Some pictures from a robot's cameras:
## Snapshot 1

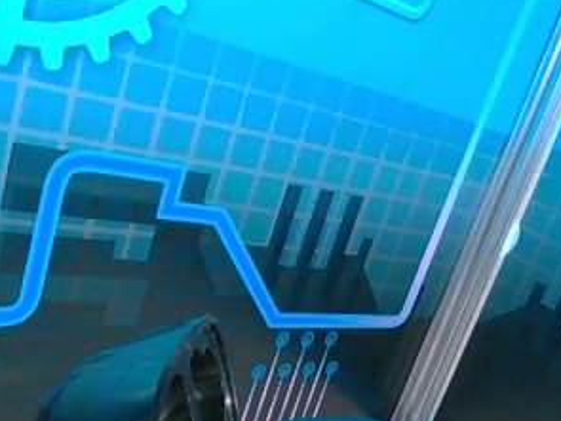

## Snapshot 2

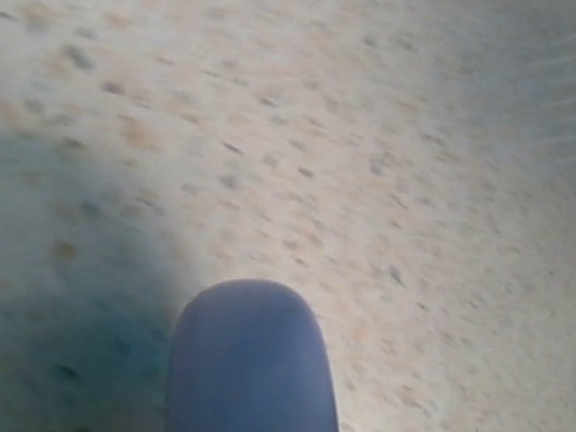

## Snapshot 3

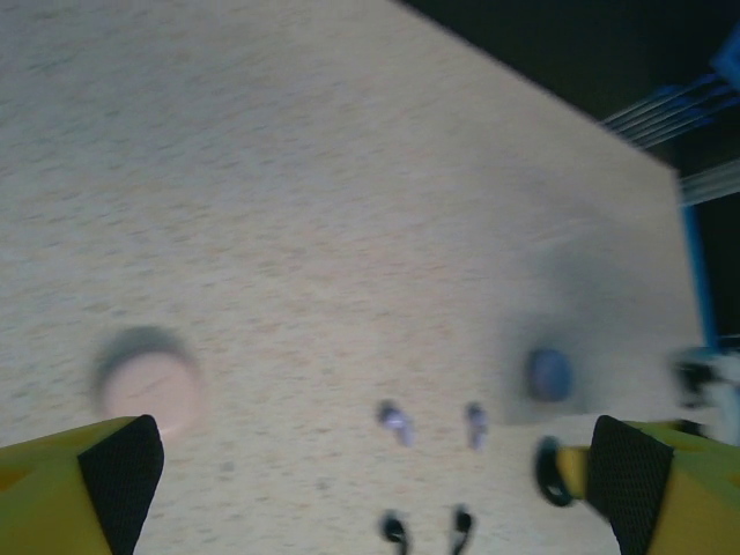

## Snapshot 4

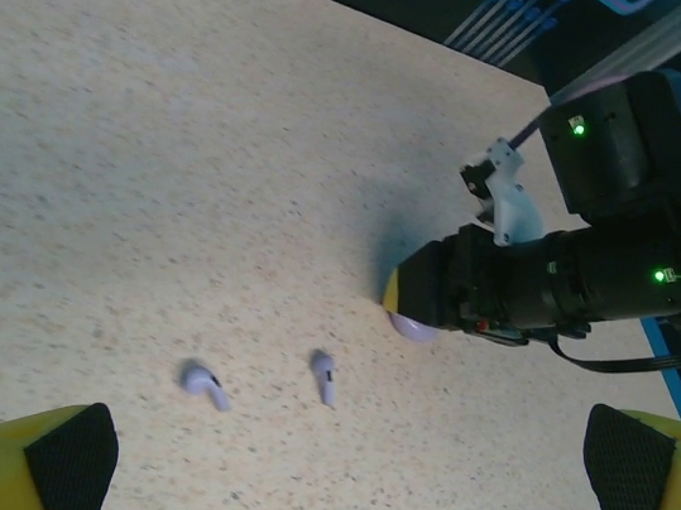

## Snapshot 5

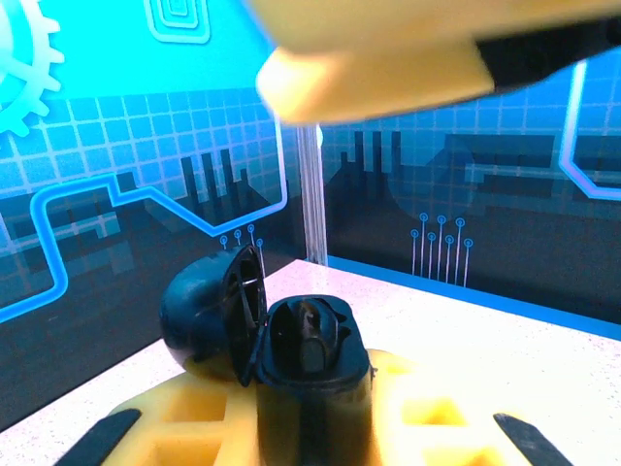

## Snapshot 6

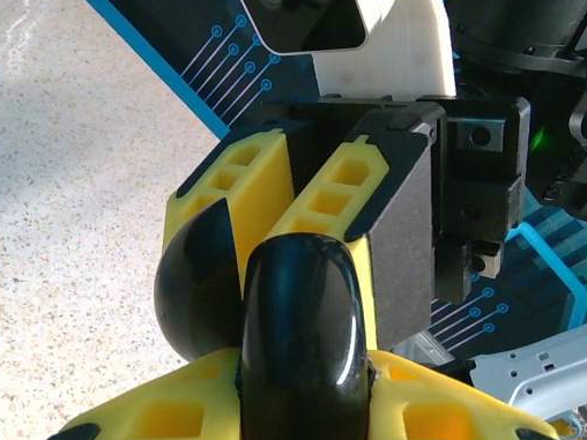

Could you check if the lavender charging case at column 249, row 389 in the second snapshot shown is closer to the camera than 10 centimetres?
Yes.
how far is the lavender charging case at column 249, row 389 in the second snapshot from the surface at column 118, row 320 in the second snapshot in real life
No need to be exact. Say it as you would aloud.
Four centimetres.
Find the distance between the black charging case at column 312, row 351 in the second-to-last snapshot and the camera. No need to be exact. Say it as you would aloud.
Seven centimetres.
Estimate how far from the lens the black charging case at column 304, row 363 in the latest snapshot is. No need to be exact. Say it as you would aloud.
Six centimetres.
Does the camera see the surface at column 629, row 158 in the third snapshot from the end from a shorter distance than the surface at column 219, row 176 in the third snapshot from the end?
Yes.
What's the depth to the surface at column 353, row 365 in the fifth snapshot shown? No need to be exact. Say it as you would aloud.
Six centimetres.
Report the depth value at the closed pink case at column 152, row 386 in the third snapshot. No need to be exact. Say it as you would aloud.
Twenty-three centimetres.
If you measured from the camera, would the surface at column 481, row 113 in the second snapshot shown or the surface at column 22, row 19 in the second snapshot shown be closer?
The surface at column 22, row 19 in the second snapshot shown.
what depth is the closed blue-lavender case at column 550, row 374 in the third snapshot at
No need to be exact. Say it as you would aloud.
Forty-one centimetres.
